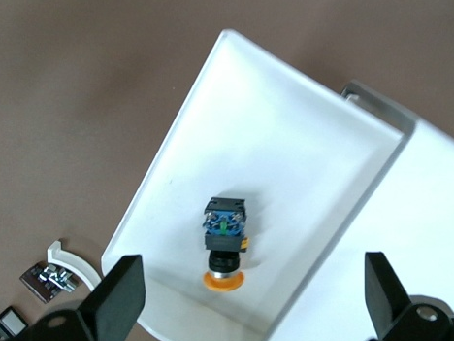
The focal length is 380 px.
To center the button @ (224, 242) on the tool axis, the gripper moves 1.4 inches left and 2.6 inches down.
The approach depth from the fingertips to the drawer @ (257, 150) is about 7.3 inches.
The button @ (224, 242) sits 7.1 inches from the gripper's fingertips.
